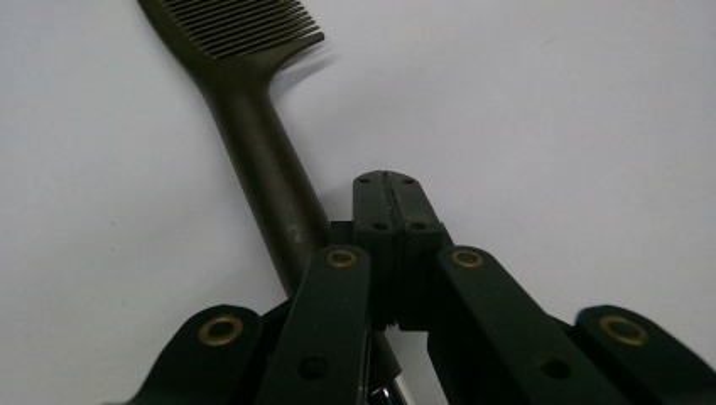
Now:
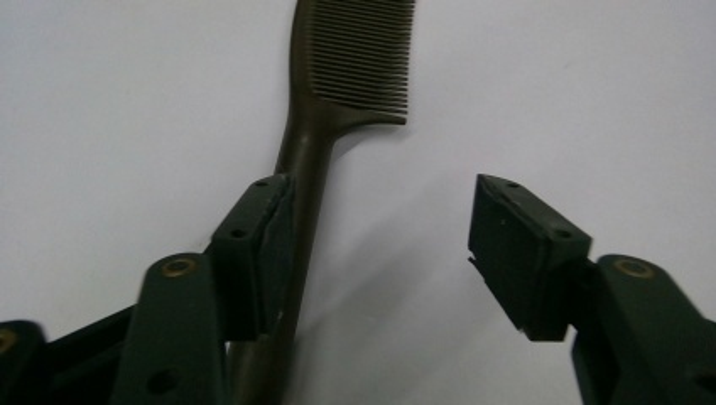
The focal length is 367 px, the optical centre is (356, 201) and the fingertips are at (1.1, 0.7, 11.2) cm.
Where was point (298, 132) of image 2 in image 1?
[227, 98]
